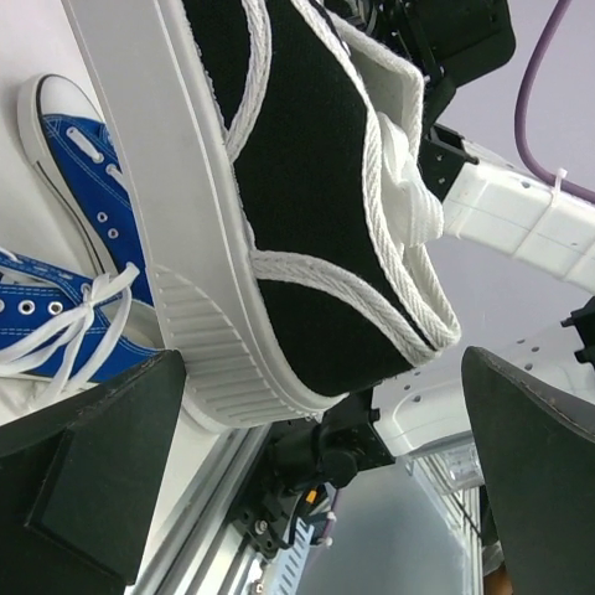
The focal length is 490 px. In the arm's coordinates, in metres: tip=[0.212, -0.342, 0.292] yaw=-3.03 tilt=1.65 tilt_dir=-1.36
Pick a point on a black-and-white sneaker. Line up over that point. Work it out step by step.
Black-and-white sneaker: pixel (299, 296)
Going straight down, the gripper lands at: (320, 360)
Offset right in the picture ≈ -0.025 m
Offset up in the picture ≈ -0.001 m
Picture right, in the arm's axes = (cos(yaw), sin(yaw)) = (cos(-3.03), sin(-3.03)) = (-0.994, -0.111)
Picture up, in the arm's axes = (-sin(yaw), cos(yaw)) = (0.111, -0.994)
Move = offset right · picture right + offset up · picture up = -0.025 · (-0.994, -0.111) + (-0.001) · (0.111, -0.994) = (0.025, 0.004) m
Goal = tip + move = (0.212, -0.342) + (0.025, 0.004) = (0.237, -0.338) m
Length of the move = √(0.025² + 0.004²) = 0.025 m
Lined up to begin with (within 0.02 m)? 0.025 ≥ 0.02, so no
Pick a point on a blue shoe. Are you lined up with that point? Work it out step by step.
Blue shoe: pixel (1, 312)
Going straight down, the gripper lands at: (320, 360)
Offset right in the picture ≈ -0.043 m
Offset up in the picture ≈ 0.120 m
Picture right, in the arm's axes = (cos(yaw), sin(yaw)) = (cos(-3.03), sin(-3.03)) = (-0.994, -0.111)
Picture up, in the arm's axes = (-sin(yaw), cos(yaw)) = (0.111, -0.994)
Move = offset right · picture right + offset up · picture up = -0.043 · (-0.994, -0.111) + 0.120 · (0.111, -0.994) = (0.056, -0.115) m
Goal = tip + move = (0.212, -0.342) + (0.056, -0.115) = (0.268, -0.457) m
Length of the move = √(0.056² + (-0.115)²) = 0.128 m
Lined up (within 0.02 m)? 0.128 ≥ 0.02, so no
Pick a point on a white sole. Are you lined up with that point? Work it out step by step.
White sole: pixel (160, 110)
Going straight down, the gripper lands at: (320, 360)
Offset right in the picture ≈ -0.080 m
Offset up in the picture ≈ 0.017 m
Picture right, in the arm's axes = (cos(yaw), sin(yaw)) = (cos(-3.03), sin(-3.03)) = (-0.994, -0.111)
Picture up, in the arm's axes = (-sin(yaw), cos(yaw)) = (0.111, -0.994)
Move = offset right · picture right + offset up · picture up = -0.080 · (-0.994, -0.111) + 0.017 · (0.111, -0.994) = (0.081, -0.008) m
Goal = tip + move = (0.212, -0.342) + (0.081, -0.008) = (0.293, -0.350) m
Length of the move = √(0.081² + (-0.008)²) = 0.081 m
Lined up (within 0.02 m)? 0.081 ≥ 0.02, so no
